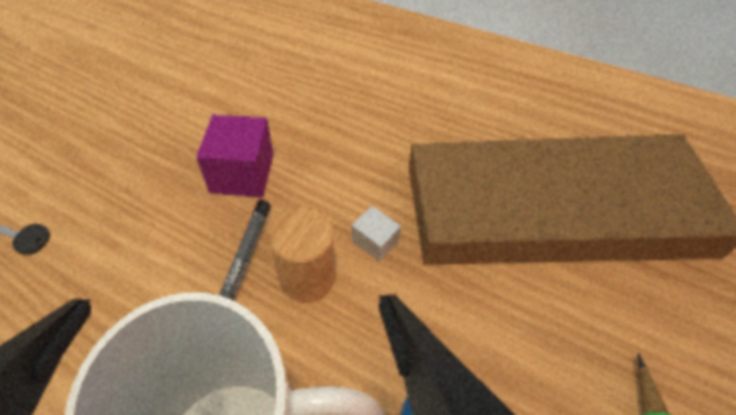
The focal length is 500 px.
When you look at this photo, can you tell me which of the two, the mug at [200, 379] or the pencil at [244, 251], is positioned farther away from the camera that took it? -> That would be the pencil.
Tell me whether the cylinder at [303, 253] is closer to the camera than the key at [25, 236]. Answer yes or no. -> yes
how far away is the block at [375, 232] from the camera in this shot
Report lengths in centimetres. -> Around 32.8 centimetres.
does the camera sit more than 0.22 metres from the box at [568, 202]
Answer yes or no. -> yes
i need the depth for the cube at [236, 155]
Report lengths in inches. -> 13.1 inches.
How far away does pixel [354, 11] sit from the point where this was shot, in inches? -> 19.8 inches from the camera.
